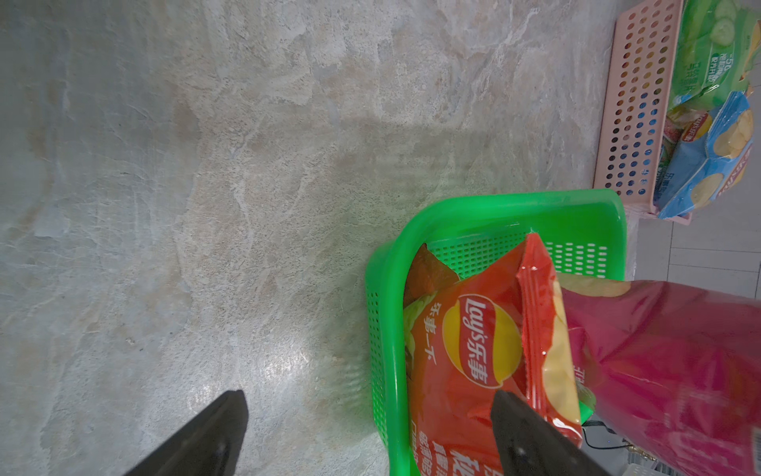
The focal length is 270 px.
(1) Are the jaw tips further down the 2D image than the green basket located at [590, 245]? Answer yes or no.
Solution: Yes.
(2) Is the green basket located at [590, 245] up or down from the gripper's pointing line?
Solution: Move the gripper down.
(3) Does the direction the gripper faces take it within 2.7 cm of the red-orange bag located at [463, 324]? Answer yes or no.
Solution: No.
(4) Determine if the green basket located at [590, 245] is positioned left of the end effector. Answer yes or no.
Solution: No.
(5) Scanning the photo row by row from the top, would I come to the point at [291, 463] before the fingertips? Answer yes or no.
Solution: No.
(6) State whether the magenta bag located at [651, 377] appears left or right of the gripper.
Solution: For the magenta bag located at [651, 377], it's right.
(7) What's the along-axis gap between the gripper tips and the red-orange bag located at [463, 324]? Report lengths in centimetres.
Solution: It's 4.9 cm.
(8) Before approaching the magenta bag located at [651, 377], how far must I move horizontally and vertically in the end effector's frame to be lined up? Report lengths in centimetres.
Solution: You'd move 17.1 cm right and 4.9 cm down.
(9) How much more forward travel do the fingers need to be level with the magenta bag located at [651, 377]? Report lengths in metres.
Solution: 0.048 m ahead.
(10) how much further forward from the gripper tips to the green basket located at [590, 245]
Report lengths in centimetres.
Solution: 26.1 cm from the fingertips.
